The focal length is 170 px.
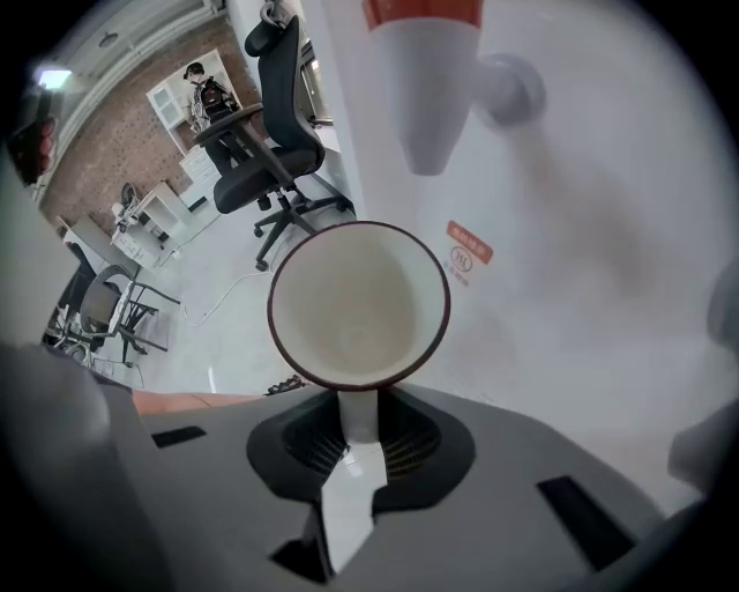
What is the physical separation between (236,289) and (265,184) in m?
0.68

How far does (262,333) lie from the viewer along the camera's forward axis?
754 mm

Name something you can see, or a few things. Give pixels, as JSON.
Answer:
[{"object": "tap", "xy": [425, 105]}, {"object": "cup", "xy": [357, 305]}]

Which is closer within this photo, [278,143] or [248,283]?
[278,143]

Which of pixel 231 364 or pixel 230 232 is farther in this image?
pixel 230 232

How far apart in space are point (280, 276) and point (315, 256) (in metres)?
0.02

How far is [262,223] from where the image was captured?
1046 millimetres

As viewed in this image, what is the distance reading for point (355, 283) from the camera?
101 mm

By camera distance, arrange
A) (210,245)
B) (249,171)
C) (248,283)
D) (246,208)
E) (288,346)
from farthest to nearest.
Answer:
(246,208) > (210,245) > (248,283) > (249,171) > (288,346)

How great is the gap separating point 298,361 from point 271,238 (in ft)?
3.36

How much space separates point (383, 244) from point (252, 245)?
1358mm

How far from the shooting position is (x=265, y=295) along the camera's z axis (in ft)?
2.82

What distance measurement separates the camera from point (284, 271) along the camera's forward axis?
8.8 centimetres

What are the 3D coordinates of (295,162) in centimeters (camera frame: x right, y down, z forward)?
(-31.1, -56.4, 60.4)

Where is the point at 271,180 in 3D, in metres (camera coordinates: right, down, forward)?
(-0.375, -0.445, 0.557)

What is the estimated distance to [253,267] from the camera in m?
0.98

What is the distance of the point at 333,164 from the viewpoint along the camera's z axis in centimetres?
84.0

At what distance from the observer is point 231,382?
670mm
